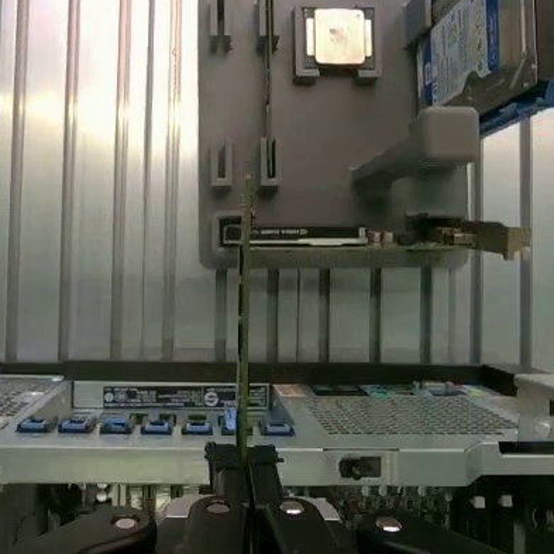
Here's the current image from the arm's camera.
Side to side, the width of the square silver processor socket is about 1.9 inches.
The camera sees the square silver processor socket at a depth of 16.3 inches.
